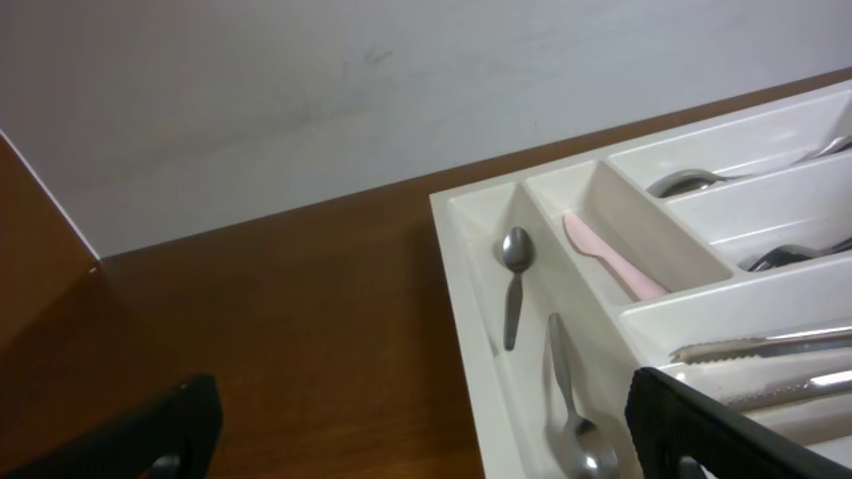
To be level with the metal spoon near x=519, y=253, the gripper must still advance 27.0cm.
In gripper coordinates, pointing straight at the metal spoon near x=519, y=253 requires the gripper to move down.
